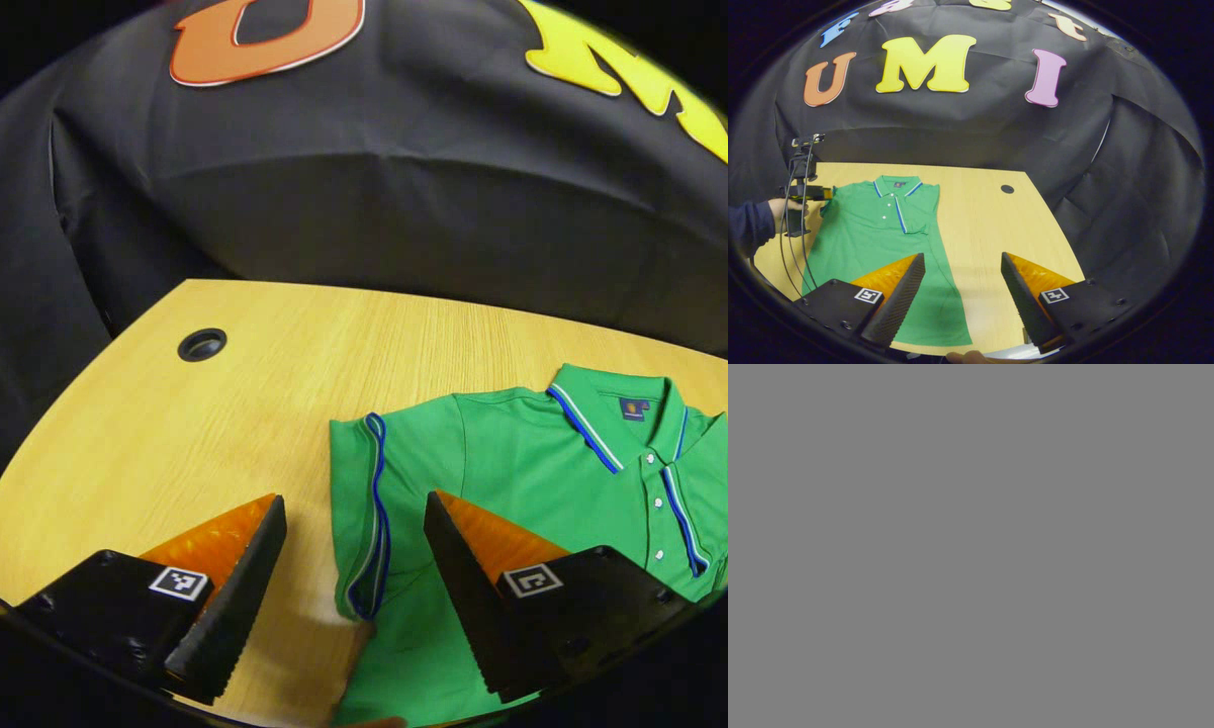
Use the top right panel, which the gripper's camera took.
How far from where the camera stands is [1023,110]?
567 millimetres

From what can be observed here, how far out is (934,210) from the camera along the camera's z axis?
46.7 centimetres

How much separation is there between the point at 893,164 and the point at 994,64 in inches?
24.77

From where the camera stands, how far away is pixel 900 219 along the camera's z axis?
409 mm

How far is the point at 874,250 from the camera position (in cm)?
30.6

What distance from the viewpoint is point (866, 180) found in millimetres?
532

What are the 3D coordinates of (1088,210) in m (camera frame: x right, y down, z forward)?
(0.670, 0.175, 0.728)

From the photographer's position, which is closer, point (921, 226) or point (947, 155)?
point (921, 226)

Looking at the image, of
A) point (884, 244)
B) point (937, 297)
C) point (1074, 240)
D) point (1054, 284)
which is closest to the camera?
point (1054, 284)

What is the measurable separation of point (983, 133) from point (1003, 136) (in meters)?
0.083

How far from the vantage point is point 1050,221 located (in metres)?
0.495

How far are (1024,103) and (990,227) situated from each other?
1.751 feet

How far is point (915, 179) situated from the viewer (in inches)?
22.70

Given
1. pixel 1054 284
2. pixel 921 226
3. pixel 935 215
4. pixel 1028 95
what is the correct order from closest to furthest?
pixel 1054 284
pixel 921 226
pixel 935 215
pixel 1028 95

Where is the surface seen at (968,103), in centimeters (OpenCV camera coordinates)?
(-0.5, -33.0, 53.4)

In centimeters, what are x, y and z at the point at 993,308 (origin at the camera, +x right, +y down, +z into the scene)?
(5.2, 30.1, 24.2)

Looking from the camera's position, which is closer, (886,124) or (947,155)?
(886,124)

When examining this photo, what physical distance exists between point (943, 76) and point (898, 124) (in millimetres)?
271

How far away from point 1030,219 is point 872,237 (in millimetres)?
471

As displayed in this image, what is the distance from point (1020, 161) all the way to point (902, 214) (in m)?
0.564

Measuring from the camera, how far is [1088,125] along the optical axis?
24.07 inches

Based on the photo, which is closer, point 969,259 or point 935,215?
point 969,259

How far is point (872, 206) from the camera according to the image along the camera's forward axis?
0.437 metres
